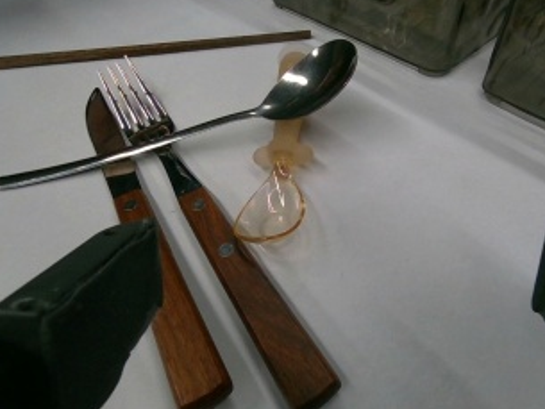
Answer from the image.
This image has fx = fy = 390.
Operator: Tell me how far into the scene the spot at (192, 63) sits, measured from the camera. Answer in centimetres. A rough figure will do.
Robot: Estimated at 25 centimetres.
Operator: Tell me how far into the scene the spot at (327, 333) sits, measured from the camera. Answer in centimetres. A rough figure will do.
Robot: Estimated at 13 centimetres.
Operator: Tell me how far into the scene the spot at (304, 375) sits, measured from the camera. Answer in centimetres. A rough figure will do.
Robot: Estimated at 11 centimetres.
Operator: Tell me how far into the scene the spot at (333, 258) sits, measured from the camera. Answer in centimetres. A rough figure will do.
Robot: Estimated at 15 centimetres.
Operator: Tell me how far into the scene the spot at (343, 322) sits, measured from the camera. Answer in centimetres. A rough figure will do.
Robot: Estimated at 13 centimetres.
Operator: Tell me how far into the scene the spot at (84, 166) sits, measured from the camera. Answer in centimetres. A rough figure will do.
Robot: Estimated at 19 centimetres.
